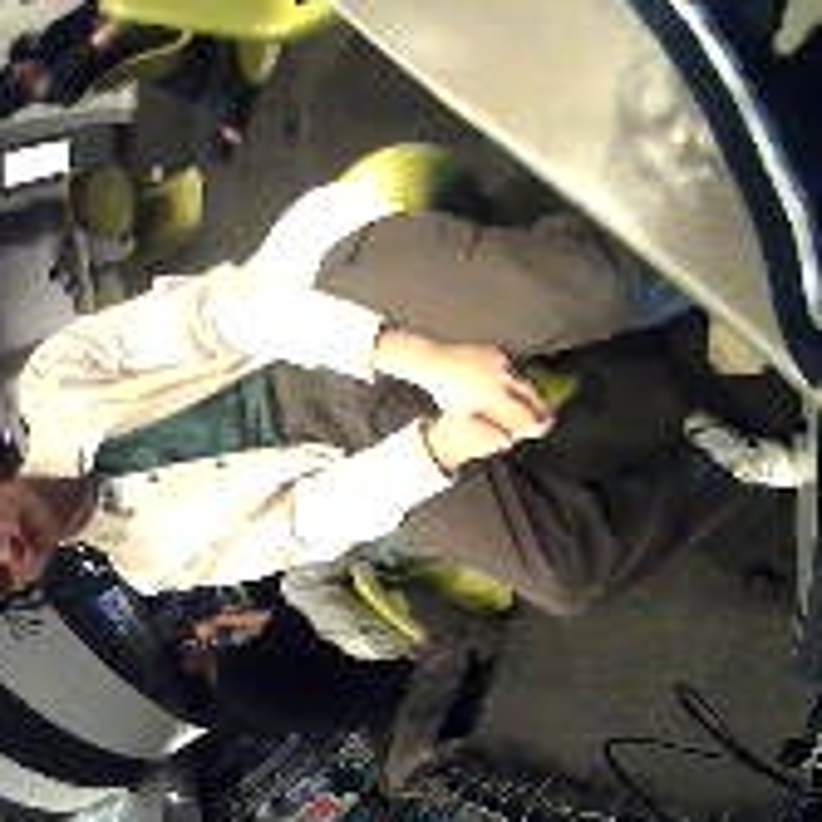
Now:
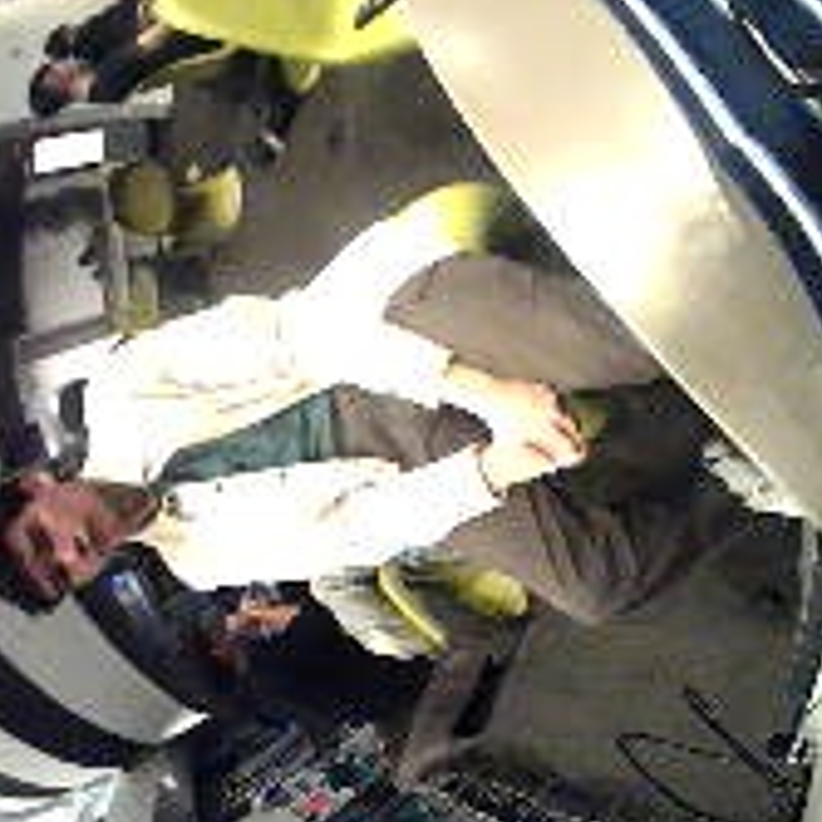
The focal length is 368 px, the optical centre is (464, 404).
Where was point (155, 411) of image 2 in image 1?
[84, 400]
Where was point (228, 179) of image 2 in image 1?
[190, 178]
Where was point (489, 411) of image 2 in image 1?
[432, 380]
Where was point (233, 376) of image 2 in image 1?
[161, 359]
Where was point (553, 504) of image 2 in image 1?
[517, 484]
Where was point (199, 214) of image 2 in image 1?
[161, 215]
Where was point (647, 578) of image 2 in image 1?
[627, 562]
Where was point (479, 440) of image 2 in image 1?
[424, 414]
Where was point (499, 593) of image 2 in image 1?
[481, 588]
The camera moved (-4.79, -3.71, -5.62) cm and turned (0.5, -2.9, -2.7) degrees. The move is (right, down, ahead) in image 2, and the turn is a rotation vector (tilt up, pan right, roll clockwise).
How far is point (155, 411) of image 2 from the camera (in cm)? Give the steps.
In image 1: (84, 400)
Lens distortion: too large to triangulate
Estimated depth ≈ 41.6 cm
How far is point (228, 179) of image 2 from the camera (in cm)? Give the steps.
In image 1: (190, 178)
Lens distortion: too large to triangulate
Estimated depth ≈ 187.8 cm
